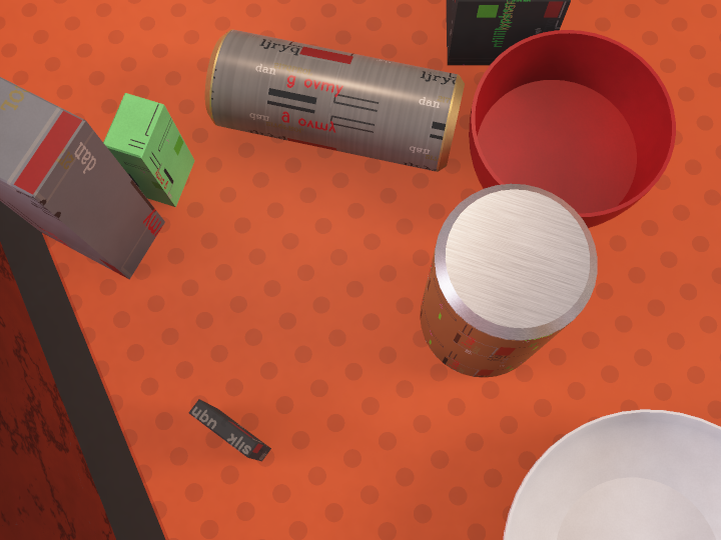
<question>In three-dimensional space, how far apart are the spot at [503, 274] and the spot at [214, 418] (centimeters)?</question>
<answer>15.3</answer>
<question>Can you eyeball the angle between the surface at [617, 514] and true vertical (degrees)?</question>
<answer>90</answer>
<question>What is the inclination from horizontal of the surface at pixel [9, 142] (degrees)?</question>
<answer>0</answer>
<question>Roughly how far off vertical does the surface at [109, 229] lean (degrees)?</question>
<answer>0</answer>
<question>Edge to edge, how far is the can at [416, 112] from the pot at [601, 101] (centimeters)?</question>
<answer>0.6</answer>
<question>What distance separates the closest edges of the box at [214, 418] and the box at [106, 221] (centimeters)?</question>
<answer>8.8</answer>
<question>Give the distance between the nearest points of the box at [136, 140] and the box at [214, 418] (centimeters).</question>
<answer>11.7</answer>
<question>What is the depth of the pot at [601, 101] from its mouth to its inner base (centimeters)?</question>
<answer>4.2</answer>
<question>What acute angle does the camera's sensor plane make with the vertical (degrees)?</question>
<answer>75</answer>
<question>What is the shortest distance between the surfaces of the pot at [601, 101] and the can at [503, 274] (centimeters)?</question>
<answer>1.9</answer>
